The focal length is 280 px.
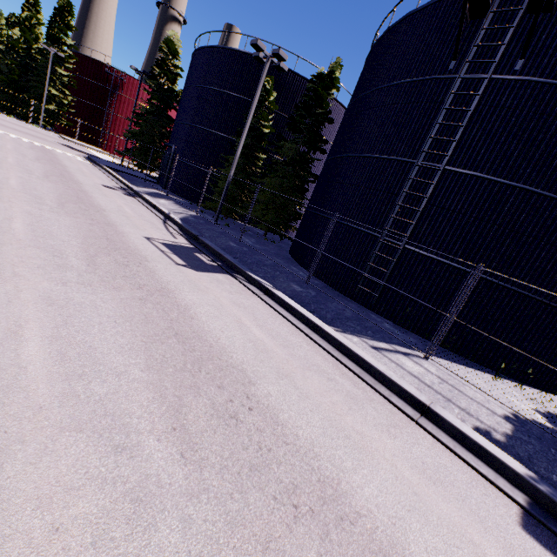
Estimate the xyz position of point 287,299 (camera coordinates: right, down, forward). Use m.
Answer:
(0.27, 0.63, 8.22)

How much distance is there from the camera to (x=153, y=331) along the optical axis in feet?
15.6

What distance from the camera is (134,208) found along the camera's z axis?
44.3 ft

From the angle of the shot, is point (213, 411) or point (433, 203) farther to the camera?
point (433, 203)

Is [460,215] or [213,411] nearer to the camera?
[213,411]

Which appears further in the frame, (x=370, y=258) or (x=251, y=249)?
(x=251, y=249)

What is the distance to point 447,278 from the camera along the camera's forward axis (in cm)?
1025

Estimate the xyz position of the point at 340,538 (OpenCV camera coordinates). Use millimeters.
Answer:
(611, 2552, 2736)

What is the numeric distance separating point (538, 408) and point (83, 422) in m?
11.2

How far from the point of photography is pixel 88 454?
2578 mm

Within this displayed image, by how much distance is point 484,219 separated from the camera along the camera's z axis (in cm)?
966

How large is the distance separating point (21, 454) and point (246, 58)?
26526 mm

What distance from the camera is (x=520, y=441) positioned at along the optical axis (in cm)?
600

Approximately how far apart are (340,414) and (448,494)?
1678mm

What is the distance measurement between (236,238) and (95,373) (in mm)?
12621

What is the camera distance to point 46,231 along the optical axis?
6.94 metres

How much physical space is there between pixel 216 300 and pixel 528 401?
978 cm

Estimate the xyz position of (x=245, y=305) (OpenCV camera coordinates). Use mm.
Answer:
(-869, 707, 7414)

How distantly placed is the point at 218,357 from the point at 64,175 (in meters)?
15.7

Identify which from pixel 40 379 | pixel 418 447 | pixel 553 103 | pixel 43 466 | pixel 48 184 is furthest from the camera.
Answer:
pixel 48 184

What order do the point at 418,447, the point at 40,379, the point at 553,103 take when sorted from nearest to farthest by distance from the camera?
1. the point at 40,379
2. the point at 418,447
3. the point at 553,103

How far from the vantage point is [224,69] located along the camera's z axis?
72.7 feet

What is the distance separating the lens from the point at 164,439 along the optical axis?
9.82 ft
